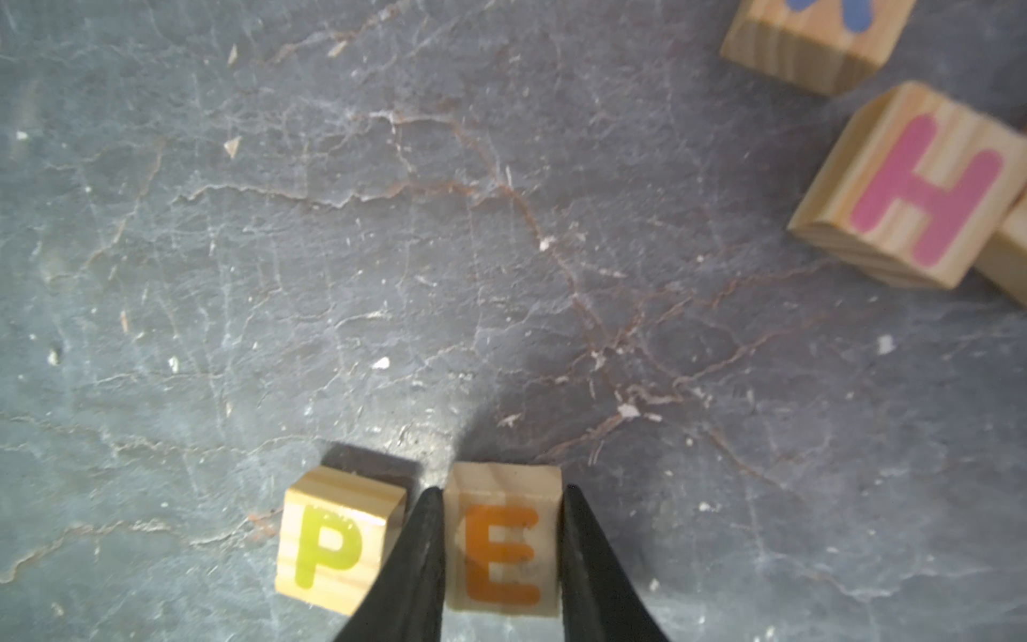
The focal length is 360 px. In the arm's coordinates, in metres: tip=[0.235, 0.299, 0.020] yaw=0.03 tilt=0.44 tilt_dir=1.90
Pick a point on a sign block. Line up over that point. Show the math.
Sign block: at (821, 45)
Going straight down, the gripper lands at: (507, 515)
Offset right in the image ~ 0.068 m
Offset up in the image ~ 0.104 m
Image right, in the arm's axes = (cos(yaw), sin(yaw)) = (cos(0.03), sin(0.03)) = (1.000, 0.030)
Image up, in the arm's axes = (-sin(yaw), cos(yaw)) = (-0.030, 1.000)
Move = offset right * image right + offset up * image up = 0.068 * (1.000, 0.030) + 0.104 * (-0.030, 1.000) = (0.065, 0.106) m
Target = tip + move = (0.235, 0.299) + (0.065, 0.106) = (0.300, 0.405) m
Length of the move = sqrt(0.065**2 + 0.106**2) = 0.124 m
Lined up already (within 0.02 m)? 0.124 >= 0.02, so no
